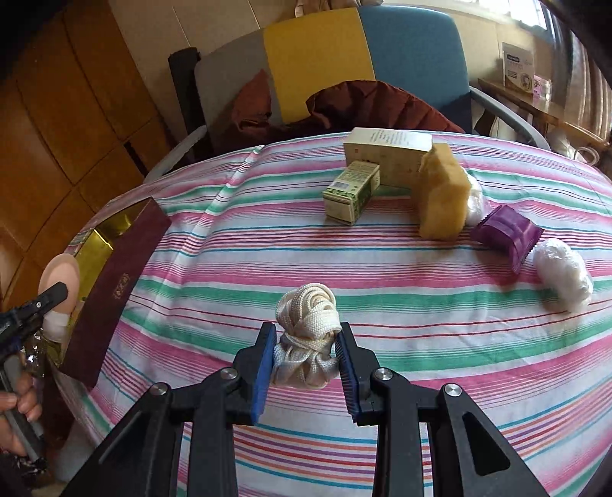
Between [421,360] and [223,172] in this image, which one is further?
[223,172]

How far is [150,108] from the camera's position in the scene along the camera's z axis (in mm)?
967

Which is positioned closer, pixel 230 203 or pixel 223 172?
pixel 230 203

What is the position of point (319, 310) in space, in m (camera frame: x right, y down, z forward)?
(0.008, 0.020, 0.109)

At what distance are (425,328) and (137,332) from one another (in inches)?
10.69

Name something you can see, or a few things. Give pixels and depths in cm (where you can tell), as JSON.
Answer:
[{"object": "yellow sponge", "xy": [440, 195], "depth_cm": 15.0}, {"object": "striped tablecloth", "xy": [383, 287], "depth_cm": 17.0}, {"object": "small green box", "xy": [352, 191], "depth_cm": 20.1}, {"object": "multicoloured chair", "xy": [344, 57]}, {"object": "ball", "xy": [61, 279]}, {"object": "cream box", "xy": [390, 153], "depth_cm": 21.1}]

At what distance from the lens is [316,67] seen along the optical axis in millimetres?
622

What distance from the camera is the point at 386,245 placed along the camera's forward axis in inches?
7.65

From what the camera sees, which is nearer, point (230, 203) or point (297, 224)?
point (297, 224)

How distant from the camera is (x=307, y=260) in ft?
0.667

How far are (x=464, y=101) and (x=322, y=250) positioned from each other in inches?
35.24

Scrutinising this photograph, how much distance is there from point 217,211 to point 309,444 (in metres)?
0.283

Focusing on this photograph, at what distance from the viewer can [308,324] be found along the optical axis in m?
0.105

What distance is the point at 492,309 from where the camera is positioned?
0.433 feet

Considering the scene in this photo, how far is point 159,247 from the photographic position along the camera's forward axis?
0.282m

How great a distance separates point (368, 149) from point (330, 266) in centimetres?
13.4

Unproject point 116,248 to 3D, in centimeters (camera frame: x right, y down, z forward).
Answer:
(-23.0, -2.3, 22.1)

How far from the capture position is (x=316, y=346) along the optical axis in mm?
104
